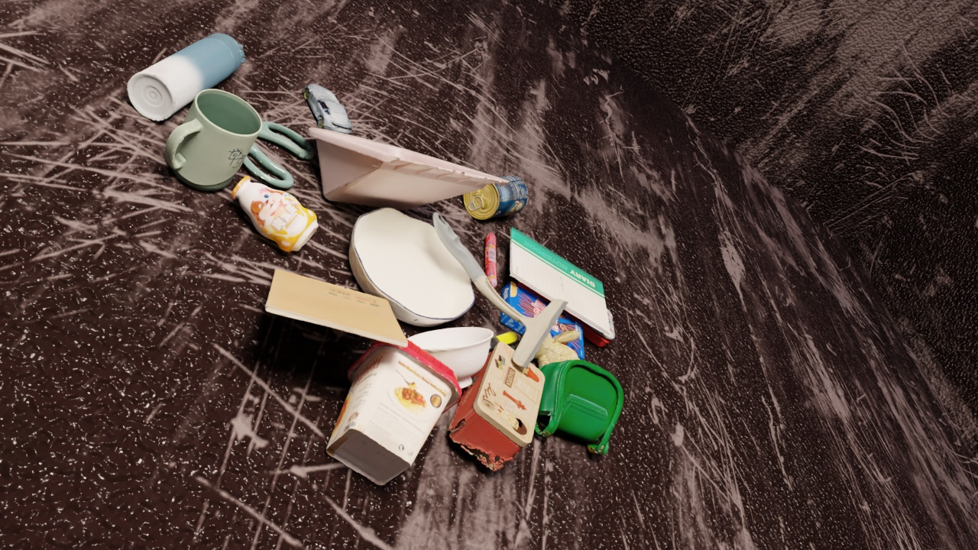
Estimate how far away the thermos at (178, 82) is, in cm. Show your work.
Opposite edges: (132, 105), (242, 46)
Real size across the view ≈ 17.5 cm
Apparent size = √((242 − 132)² + (105 − 46)²) = 125 px
Focal length ≈ 700 px
Depth = focal length × real size / apparent size = 700 × 17.5 / 125 = 98.0 cm
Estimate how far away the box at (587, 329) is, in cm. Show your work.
Opposite edges: (520, 282), (602, 347)
Real size across the view ≈ 18.4 cm
Apparent size = √((602 − 520)² + (347 − 282)²) = 105 px
Depth = focal length × real size / apparent size = 700 × 18.4 / 105 = 122.7 cm
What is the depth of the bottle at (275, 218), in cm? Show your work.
Opposite edges: (237, 183), (309, 239)
Real size across the view ≈ 11.7 cm
Apparent size = √((309 − 237)² + (239 − 183)²) = 91 px
Depth = focal length × real size / apparent size = 700 × 11.7 / 91 = 90.0 cm
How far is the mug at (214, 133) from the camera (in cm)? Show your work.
Opposite edges: (241, 98), (183, 183)
Real size across the view ≈ 12.6 cm
Apparent size = √((241 − 183)² + (183 − 98)²) = 103 px
Depth = focal length × real size / apparent size = 700 × 12.6 / 103 = 85.6 cm
